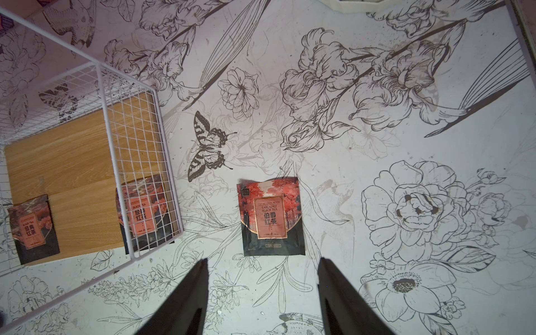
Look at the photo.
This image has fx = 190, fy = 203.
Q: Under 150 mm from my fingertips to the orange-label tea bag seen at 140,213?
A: No
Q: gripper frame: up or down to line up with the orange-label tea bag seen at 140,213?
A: Down
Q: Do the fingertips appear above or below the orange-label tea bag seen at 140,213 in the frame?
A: Below
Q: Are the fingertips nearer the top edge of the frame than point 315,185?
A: No
